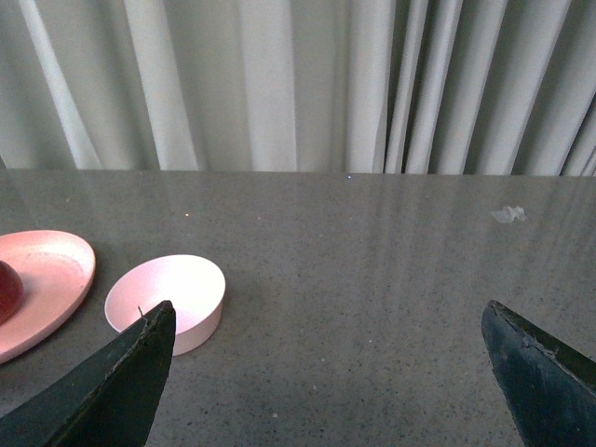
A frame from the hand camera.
camera to the small white scrap at (509, 215) distance pls
I need it in m. A rough figure will do. Number only.
0.60
the bowl at (194, 291) further from lens than the point at (117, 28)
No
How far apart are the bowl at (194, 291) and the pale curtain at (279, 84) in real space, point to point (m)? A rough figure will do. Number only.
0.39
quick check: the point at (121, 299) or the pale curtain at (279, 84) closer to cam?
point at (121, 299)
Give the depth of the point at (399, 82) relative to the camera. I need it in m. A rough figure will do. Number only.
0.62
Which one is closer to the lens, the point at (329, 385) or the point at (288, 302), in this image?
point at (329, 385)
distance camera the point at (258, 26)
I need it in m. A rough figure will do. Number only.
0.59
Looking at this photo, what's the depth of the point at (570, 342) (m)? A rough figure will do. Number only.
0.38
